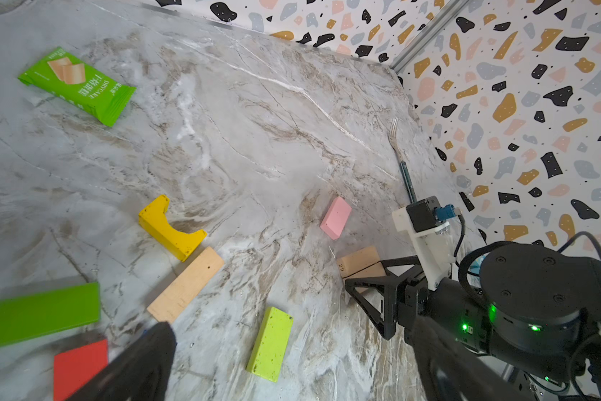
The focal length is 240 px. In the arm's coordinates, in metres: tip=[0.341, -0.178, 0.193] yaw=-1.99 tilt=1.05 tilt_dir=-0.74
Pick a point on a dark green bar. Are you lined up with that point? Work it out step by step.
Dark green bar: at (41, 314)
Spot straight below the gripper: (198, 340)
Gap right in the picture: about -0.118 m
Gap up in the picture: about 0.016 m
Picture right, in the arm's axes = (cos(yaw), sin(yaw)) = (cos(-1.99), sin(-1.99)) = (-0.407, -0.913)
Picture up, in the arm's axes = (-sin(yaw), cos(yaw)) = (0.913, -0.407)
Move = gap right * picture right + gap up * picture up = -0.118 * (-0.407, -0.913) + 0.016 * (0.913, -0.407) = (0.063, 0.101) m
Target = tip + move = (0.341, -0.178) + (0.063, 0.101) = (0.404, -0.077) m
Distance to move = sqrt(0.063^2 + 0.101^2) = 0.119 m
Lined up (within 0.02 m)? 0.119 >= 0.02, so no
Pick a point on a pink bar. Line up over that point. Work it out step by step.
Pink bar: at (335, 217)
Spot straight below the gripper: (198, 340)
Gap right in the picture: about 0.167 m
Gap up in the picture: about 0.150 m
Picture right, in the arm's axes = (cos(yaw), sin(yaw)) = (cos(-1.99), sin(-1.99)) = (-0.407, -0.913)
Picture up, in the arm's axes = (-sin(yaw), cos(yaw)) = (0.913, -0.407)
Move = gap right * picture right + gap up * picture up = 0.167 * (-0.407, -0.913) + 0.150 * (0.913, -0.407) = (0.069, -0.214) m
Target = tip + move = (0.341, -0.178) + (0.069, -0.214) = (0.410, -0.392) m
Distance to move = sqrt(0.069^2 + (-0.214)^2) = 0.225 m
Lined up before the move (within 0.02 m)? 0.225 >= 0.02, so no
